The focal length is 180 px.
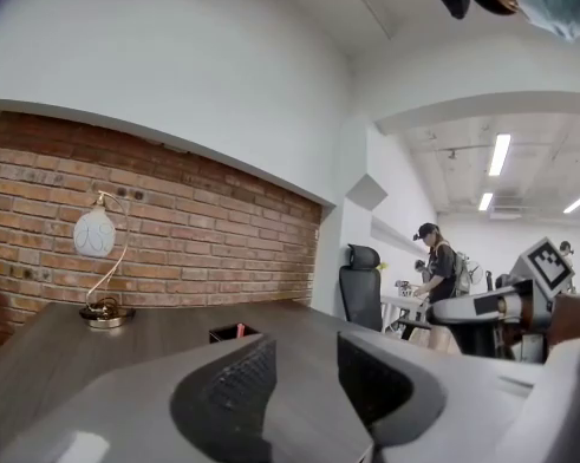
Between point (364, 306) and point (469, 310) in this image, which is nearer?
point (469, 310)

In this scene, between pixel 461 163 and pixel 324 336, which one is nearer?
pixel 324 336

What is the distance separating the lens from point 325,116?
1.144 m

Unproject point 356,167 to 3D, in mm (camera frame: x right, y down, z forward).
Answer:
(431, -435, 1108)

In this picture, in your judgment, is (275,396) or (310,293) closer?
(275,396)

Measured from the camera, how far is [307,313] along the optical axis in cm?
82.8

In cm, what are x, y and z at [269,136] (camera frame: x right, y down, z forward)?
(-10.6, -47.9, 85.3)

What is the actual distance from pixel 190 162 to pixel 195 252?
40.2 centimetres

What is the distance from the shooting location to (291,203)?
1111mm

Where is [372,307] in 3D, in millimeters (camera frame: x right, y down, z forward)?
(547, 506, 1041)

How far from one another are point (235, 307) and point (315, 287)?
23.15 inches

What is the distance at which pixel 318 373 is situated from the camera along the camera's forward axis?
36.5 centimetres

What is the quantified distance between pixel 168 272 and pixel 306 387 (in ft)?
2.229

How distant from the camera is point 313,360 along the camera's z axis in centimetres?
42.4

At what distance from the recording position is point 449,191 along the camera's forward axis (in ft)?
10.848

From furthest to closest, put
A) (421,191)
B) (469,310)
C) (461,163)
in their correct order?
1. (421,191)
2. (461,163)
3. (469,310)

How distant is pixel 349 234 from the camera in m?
1.179

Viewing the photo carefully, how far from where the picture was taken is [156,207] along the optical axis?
25.68 inches

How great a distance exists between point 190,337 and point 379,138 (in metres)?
1.642

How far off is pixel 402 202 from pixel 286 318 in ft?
7.431

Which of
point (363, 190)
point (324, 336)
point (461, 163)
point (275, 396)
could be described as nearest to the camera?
point (275, 396)

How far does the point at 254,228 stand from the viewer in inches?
37.24

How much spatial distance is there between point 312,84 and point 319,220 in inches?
38.61
